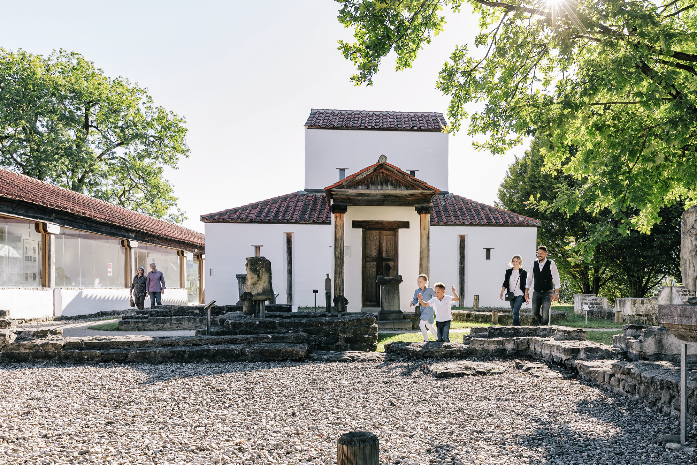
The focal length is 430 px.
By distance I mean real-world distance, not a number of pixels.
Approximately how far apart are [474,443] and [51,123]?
95.3ft

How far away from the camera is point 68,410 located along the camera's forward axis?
177 inches

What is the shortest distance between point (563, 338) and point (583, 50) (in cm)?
605

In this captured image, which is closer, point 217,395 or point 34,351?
point 217,395

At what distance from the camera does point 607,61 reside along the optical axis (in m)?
7.07

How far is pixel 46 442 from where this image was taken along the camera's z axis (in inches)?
142

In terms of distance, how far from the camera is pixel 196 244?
82.9 feet

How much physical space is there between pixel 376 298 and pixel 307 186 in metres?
7.97

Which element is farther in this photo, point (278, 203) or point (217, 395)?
point (278, 203)

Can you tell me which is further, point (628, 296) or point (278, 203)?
point (628, 296)

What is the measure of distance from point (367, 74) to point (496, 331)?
5.48 metres

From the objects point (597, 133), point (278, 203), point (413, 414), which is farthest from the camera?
point (278, 203)

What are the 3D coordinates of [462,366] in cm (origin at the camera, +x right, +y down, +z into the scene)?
(169, 198, 638)

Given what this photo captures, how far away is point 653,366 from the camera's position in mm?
4781

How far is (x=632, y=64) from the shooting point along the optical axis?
6387mm

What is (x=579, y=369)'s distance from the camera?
19.6 feet

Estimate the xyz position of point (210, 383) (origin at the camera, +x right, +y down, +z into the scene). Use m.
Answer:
(-1.80, 1.96, 5.61)

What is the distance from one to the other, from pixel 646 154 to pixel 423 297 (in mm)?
4951

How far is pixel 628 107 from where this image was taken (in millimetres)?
9164

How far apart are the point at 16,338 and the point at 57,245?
7.94 meters

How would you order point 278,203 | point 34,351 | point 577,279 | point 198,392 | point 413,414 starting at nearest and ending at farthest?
point 413,414, point 198,392, point 34,351, point 278,203, point 577,279

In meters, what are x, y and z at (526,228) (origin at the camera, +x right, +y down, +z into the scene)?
(7.67, -0.18, 18.56)

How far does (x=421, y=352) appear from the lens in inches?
285
